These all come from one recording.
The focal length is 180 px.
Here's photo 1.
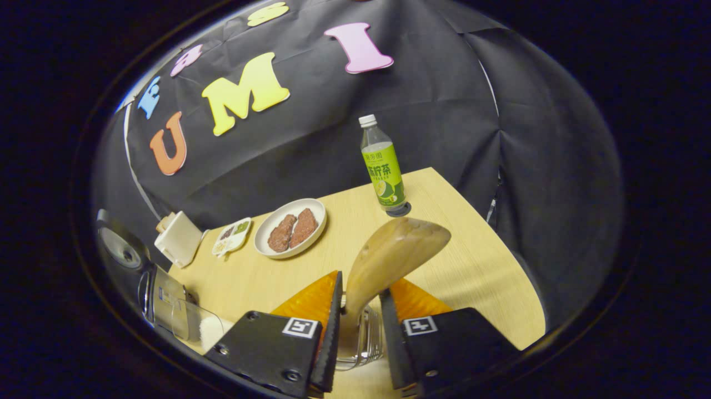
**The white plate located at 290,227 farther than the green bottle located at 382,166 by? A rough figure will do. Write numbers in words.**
eleven centimetres

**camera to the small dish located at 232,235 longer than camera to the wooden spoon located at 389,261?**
yes

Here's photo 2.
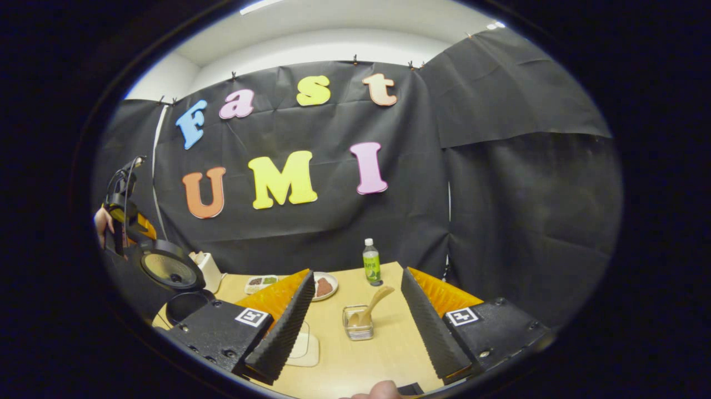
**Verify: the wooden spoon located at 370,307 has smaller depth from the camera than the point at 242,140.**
yes

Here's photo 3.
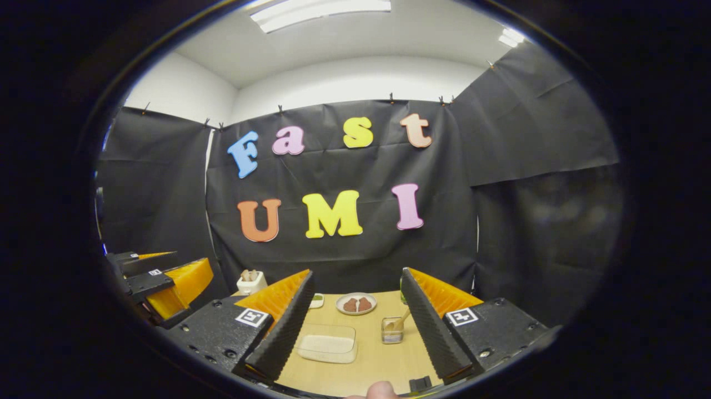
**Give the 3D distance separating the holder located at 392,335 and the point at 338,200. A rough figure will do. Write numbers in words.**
eighty-six centimetres

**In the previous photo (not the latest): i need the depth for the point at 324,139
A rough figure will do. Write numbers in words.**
eighty-nine centimetres

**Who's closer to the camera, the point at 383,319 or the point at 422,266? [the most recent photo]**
the point at 383,319

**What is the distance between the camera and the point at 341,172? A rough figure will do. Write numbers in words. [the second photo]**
ninety centimetres

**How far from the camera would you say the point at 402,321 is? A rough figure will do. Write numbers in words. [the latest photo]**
forty-five centimetres

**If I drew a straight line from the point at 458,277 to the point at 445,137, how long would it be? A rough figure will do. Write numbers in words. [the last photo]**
one hundred eleven centimetres

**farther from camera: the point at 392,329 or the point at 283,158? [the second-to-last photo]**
the point at 283,158

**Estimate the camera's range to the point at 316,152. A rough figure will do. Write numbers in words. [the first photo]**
fifty-seven centimetres

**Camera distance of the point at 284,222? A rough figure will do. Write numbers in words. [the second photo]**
eighty-seven centimetres

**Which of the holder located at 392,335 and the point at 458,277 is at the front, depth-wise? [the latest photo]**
the holder located at 392,335

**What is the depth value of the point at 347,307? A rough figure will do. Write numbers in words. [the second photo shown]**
forty-one centimetres

